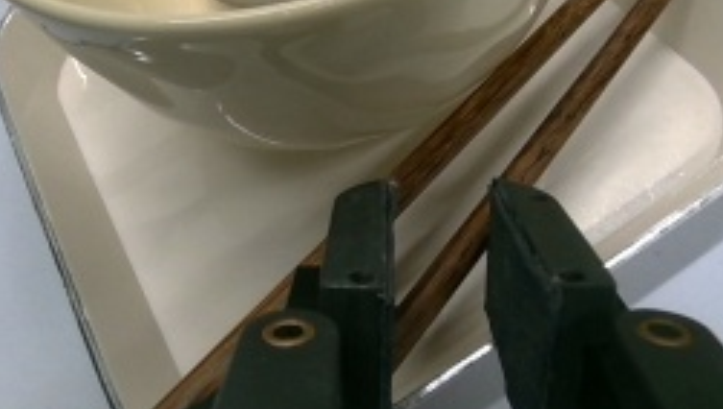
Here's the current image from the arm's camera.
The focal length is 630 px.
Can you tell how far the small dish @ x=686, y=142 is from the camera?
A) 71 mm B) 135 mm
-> B
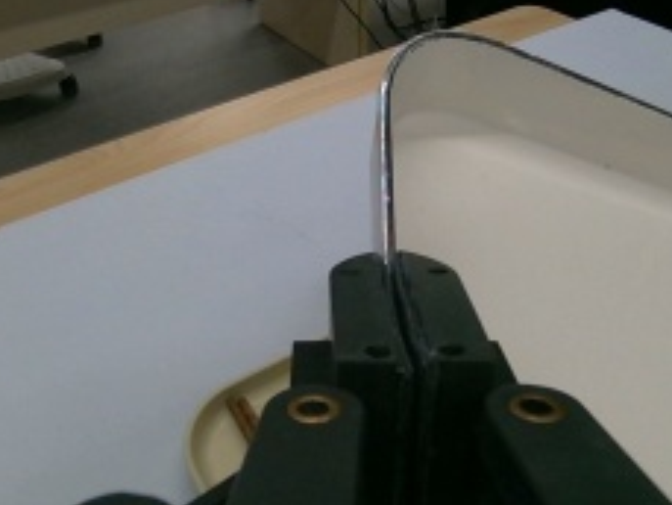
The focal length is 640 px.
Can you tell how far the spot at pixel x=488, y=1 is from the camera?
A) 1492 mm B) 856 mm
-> A
